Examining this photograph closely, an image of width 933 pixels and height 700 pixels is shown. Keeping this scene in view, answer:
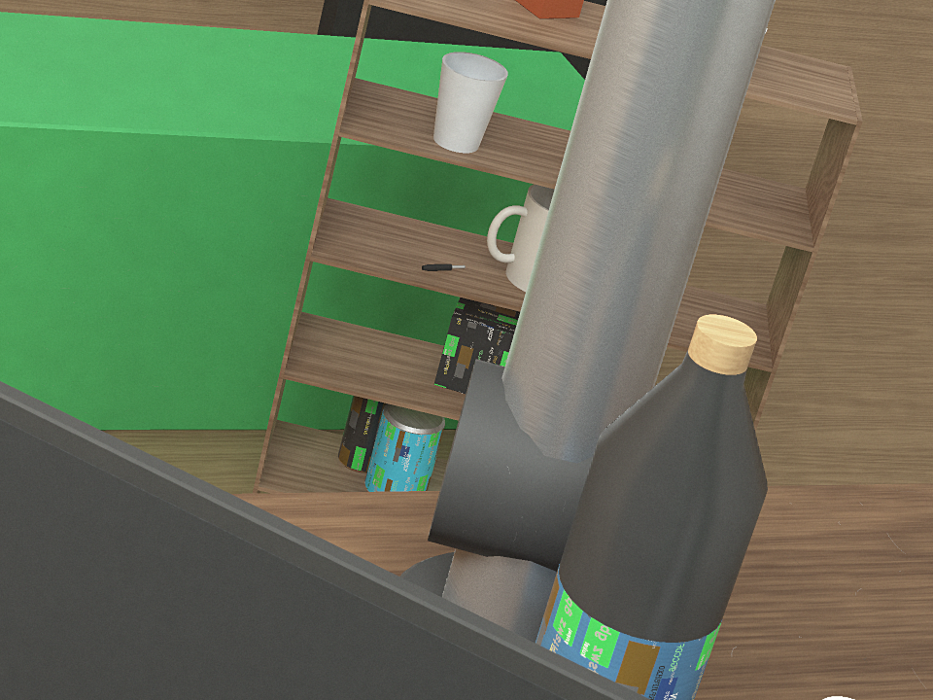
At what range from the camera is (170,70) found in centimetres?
299.8

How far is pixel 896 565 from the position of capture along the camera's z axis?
5.232 ft

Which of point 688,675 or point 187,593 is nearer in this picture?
point 187,593

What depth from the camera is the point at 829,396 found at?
3601mm

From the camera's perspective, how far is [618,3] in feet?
3.88

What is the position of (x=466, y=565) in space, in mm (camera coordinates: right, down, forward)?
(0, 122, 1330)

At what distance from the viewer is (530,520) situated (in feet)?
4.20

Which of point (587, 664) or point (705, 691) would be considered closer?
point (587, 664)

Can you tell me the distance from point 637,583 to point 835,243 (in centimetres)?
300.8

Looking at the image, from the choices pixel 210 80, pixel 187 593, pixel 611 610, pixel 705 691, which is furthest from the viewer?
pixel 210 80

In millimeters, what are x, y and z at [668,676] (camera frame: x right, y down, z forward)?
(102, 165, 1189)

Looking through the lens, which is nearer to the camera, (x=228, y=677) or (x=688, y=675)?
(x=228, y=677)

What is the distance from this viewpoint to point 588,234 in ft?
4.01

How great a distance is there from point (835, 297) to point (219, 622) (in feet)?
10.53

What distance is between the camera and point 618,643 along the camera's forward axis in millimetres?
1177

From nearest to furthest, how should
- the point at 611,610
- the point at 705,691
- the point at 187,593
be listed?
the point at 187,593 → the point at 611,610 → the point at 705,691

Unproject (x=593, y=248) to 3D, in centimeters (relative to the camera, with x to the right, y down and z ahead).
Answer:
(6.6, -5.3, 122.2)

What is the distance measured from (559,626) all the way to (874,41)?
13.250 feet

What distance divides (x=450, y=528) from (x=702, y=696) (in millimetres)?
221

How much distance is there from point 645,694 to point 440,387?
1531 mm

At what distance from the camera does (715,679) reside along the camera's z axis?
4.694 ft

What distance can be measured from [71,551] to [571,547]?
43.1cm

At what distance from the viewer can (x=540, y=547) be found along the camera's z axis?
129.0cm
